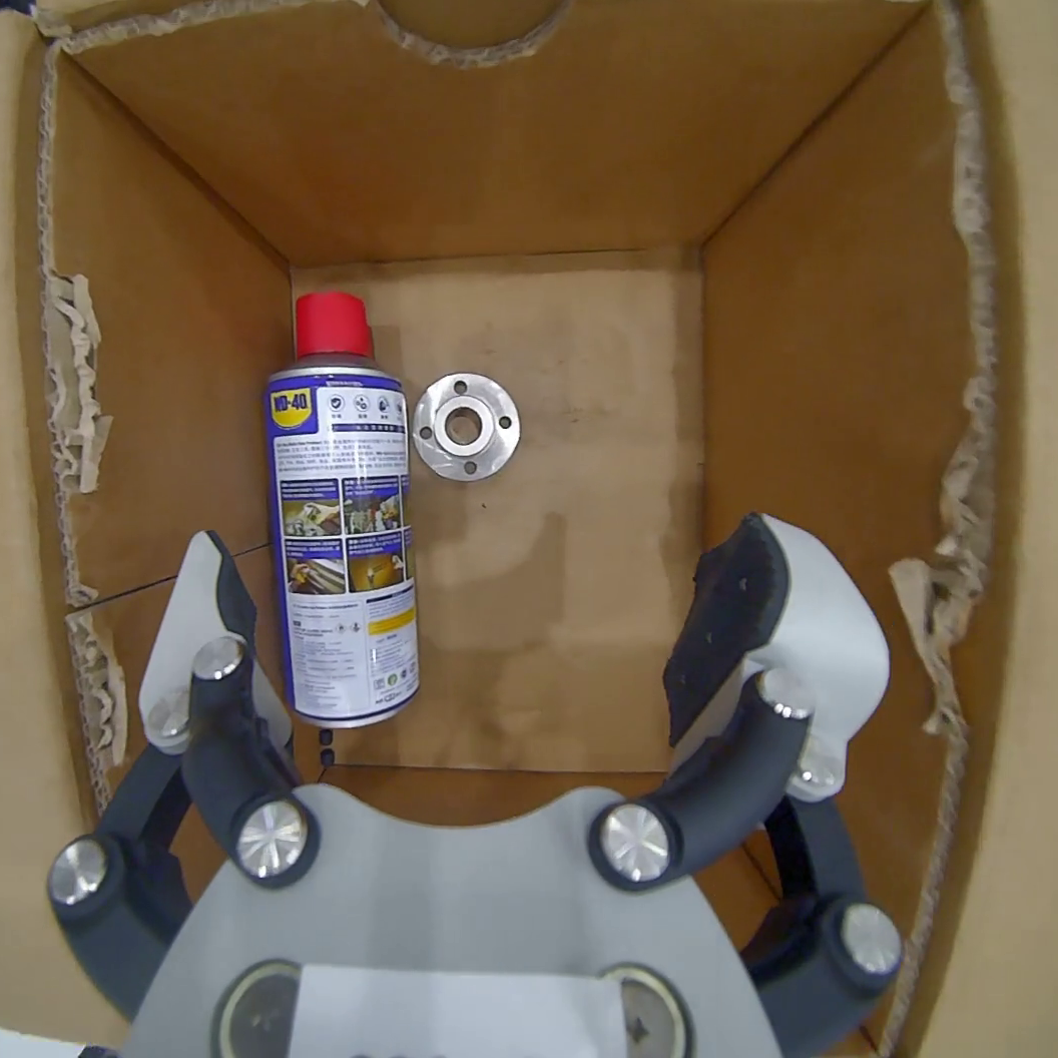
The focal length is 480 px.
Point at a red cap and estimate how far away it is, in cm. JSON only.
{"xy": [334, 318], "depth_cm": 21.1}
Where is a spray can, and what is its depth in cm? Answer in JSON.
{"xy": [334, 413], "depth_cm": 19.9}
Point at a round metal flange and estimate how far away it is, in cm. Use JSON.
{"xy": [467, 417], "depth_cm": 25.6}
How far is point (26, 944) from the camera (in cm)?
12.8
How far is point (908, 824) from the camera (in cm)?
12.0
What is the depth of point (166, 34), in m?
0.110
